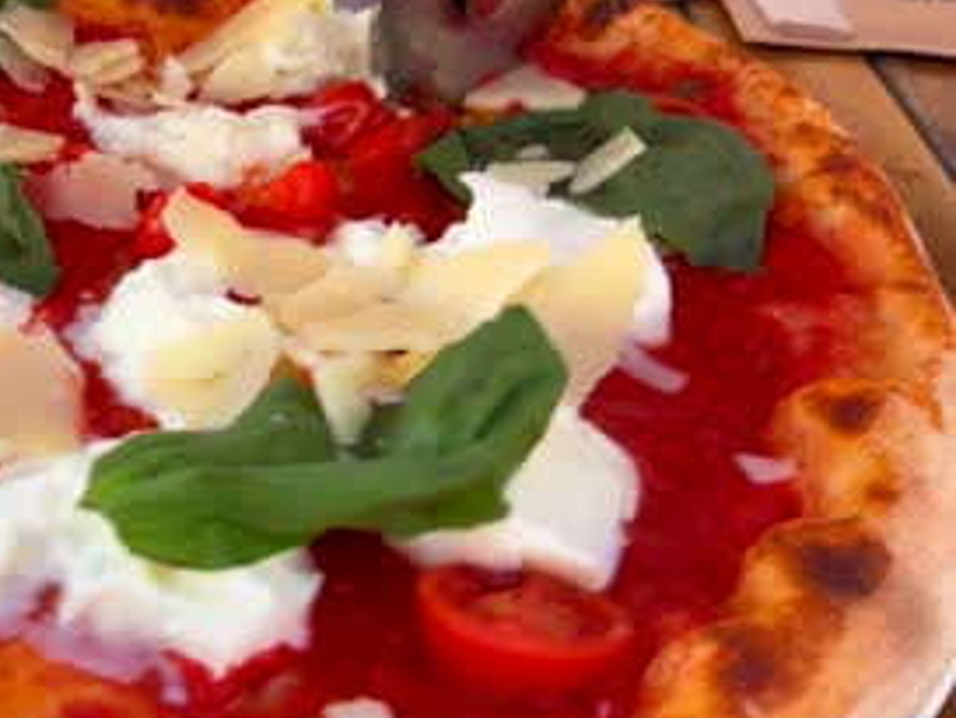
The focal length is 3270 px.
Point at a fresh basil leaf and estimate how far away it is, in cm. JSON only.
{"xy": [323, 481], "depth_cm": 52.5}
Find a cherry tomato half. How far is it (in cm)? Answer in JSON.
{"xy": [520, 632], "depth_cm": 53.2}
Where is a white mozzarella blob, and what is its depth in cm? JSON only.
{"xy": [99, 579], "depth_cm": 54.1}
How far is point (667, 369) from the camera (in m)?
0.620
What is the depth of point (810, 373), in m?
0.625
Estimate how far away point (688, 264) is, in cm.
65.2
